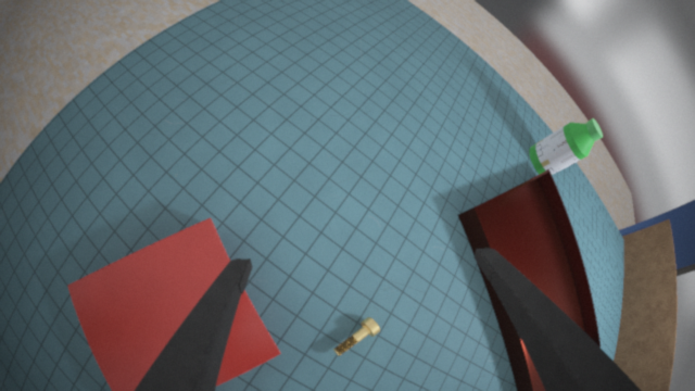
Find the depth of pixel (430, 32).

39.7 cm

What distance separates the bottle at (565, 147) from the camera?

30.9 cm

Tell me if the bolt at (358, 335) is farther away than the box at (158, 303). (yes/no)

yes

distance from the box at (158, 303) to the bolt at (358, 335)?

14.2 cm

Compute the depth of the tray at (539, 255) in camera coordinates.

30.0 cm

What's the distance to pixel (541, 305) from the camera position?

6.6 cm

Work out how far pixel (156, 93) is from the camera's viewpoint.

20.7 cm

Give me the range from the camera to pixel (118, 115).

18.7 cm

